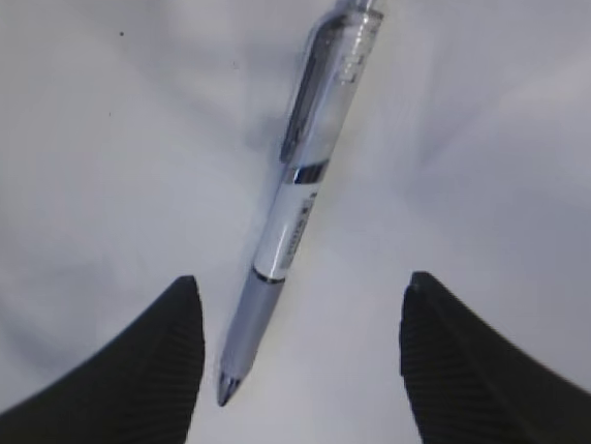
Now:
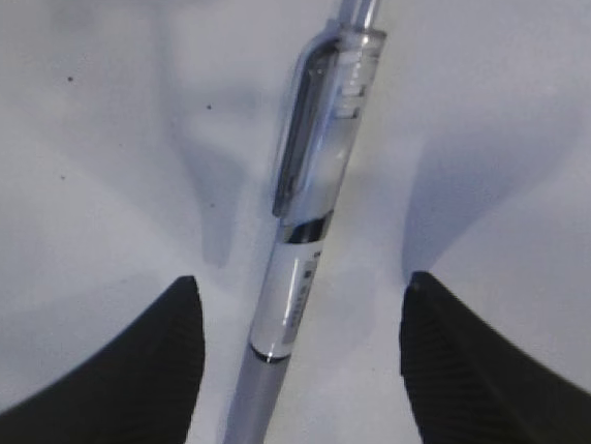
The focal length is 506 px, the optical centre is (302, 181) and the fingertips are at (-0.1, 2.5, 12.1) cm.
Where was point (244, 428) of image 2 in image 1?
[242, 339]
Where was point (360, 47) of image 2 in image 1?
[361, 23]
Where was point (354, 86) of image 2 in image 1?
[355, 55]
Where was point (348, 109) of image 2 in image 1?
[348, 74]
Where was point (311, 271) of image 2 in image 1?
[308, 208]
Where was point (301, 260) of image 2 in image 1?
[300, 198]
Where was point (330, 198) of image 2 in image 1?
[328, 147]
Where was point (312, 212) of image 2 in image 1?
[312, 158]
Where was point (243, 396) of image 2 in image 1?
[243, 312]
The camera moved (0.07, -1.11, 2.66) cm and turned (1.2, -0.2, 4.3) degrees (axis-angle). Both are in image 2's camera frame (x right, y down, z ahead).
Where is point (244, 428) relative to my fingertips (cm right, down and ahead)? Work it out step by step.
Match in image 1: (242, 339)
Lens distortion: small
Corrected for the turn = (242, 339) rotated by (-1.2, 0.2, -4.3) degrees = (256, 355)
Parallax in y = 355 − 428 = -73 px
Pixels from centre = 355 − 181 = 174 px
Depth = (focal length × move down − pixels from centre × move ahead) / parallax = (506 × (-1.11) − 174 × 2.66) / (-73) = (-561.66 − 462.84) / (-73) = -1024.5 / (-73) = 14.0 cm
Right of the camera = (x − centre x) × depth / focal length = (244 − 302) × 14.0 / 506 = -1.6 cm
Down from the camera = (y − centre y) × depth / focal length = (428 − 181) × 14.0 / 506 = 6.8 cm
Offset = (right, down, depth) − fingertips = (-1.6, 6.8, 14.0) − (-0.1, 2.5, 12.1) = (-1.5, 4.3, 1.9) cm
Between the fingers? no
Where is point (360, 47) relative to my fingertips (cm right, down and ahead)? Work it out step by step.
Match in image 1: (361, 23)
Lens distortion: small, but the shift is too small to rely on once the turn is undone
Estimated depth ≈ 10.8 cm
Right of the camera = (x − centre x) × depth / focal length = (360 − 302) × 10.8 / 506 = 1.2 cm
Down from the camera = (y − centre y) × depth / focal length = (47 − 181) × 10.8 / 506 = -2.9 cm
Offset = (right, down, depth) − fingertips = (1.2, -2.9, 10.8) − (-0.1, 2.5, 12.1) = (1.3, -5.4, -1.3) cm
Between the fingers? no
